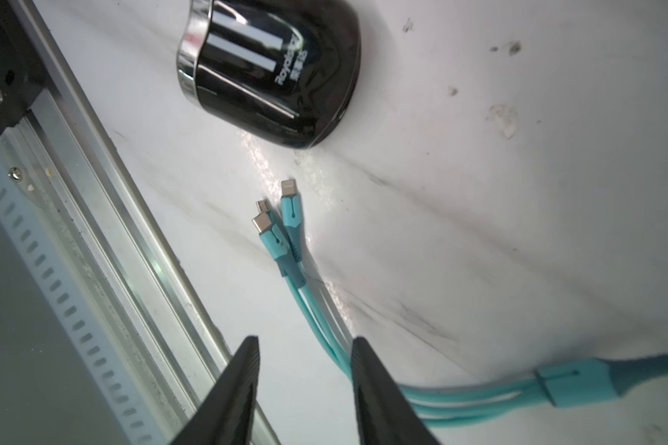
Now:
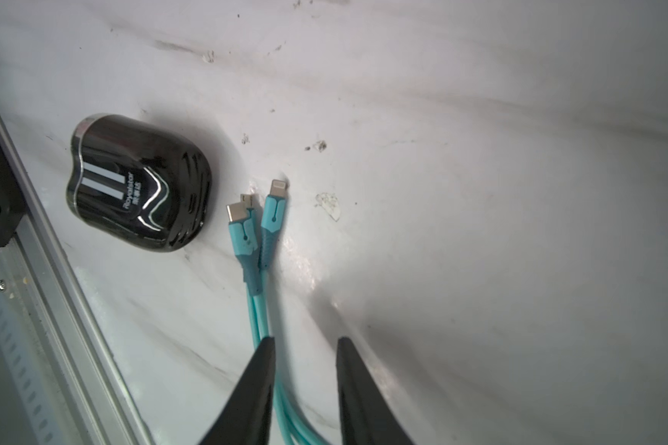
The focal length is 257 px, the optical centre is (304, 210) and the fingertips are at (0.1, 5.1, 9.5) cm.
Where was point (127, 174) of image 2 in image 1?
[289, 37]
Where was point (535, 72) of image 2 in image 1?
out of view
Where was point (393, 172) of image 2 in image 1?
[598, 90]
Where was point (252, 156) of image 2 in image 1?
[414, 49]
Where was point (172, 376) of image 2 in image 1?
[258, 287]
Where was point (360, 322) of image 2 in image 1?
[507, 245]
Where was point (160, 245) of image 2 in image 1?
[304, 139]
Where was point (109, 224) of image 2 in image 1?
[245, 104]
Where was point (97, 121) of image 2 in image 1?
out of view
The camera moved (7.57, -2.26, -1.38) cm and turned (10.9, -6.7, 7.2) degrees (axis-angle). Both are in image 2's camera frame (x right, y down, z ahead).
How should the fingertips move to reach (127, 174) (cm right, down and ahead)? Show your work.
Match in image 1: (289, 37)
Lens distortion: small
Without the rotation = (289, 37) rotated by (-10.9, 6.7, -7.2) degrees = (303, 102)
Disparity in x = 303 − 127 = 176 px
Pixels from centre = 303 − 304 = -1 px
Depth = (focal length × move right − pixels from centre × move ahead) / disparity = (257 × 7.57 − (-1) × (-1.38)) / 176 = (1945.49 − 1.38) / 176 = 1944.11 / 176 = 11.0 cm
Right of the camera ≈ -7.6 cm
Down from the camera ≈ -1.4 cm
Offset = (right, down, depth) − fingertips = (-7.6, -1.4, 11.0) − (0.1, 5.1, 9.5) = (-7.7, -6.5, 1.5) cm
Between the fingers? no
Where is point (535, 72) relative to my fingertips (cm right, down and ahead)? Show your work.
Match in image 1: out of view, so can't triangulate
Depth by eye ≈ 8.2 cm
Right of the camera ≈ 7.4 cm
Down from the camera ≈ -4.1 cm
Offset = (right, down, depth) − fingertips = (7.4, -4.1, 8.2) − (0.1, 5.1, 9.5) = (7.3, -9.2, -1.3) cm
Between the fingers? no
